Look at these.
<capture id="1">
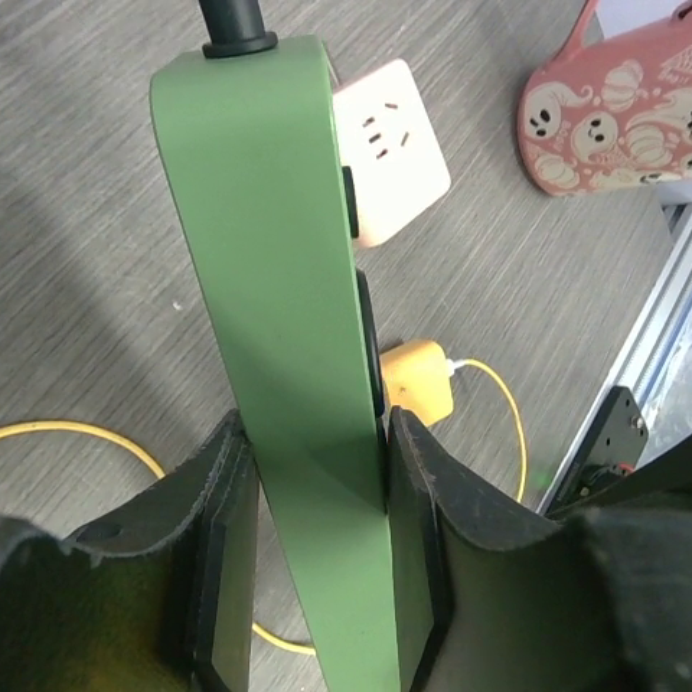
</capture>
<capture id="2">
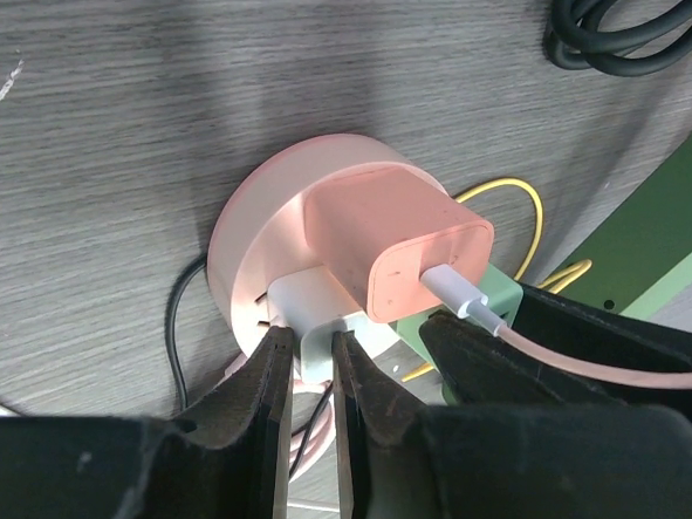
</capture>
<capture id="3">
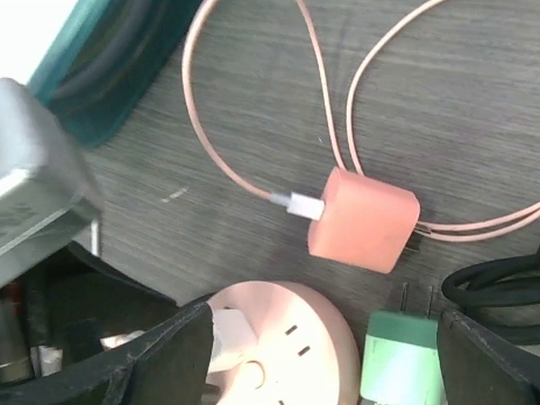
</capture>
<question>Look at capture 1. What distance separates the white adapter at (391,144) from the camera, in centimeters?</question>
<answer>21.7 centimeters</answer>
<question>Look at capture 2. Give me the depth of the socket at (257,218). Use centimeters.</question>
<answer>15.2 centimeters</answer>
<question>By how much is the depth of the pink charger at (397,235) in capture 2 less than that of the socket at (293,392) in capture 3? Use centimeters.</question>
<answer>11.1 centimeters</answer>
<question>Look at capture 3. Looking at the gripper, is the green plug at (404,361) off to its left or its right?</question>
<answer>right</answer>
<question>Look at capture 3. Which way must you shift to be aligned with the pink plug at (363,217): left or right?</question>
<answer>right</answer>
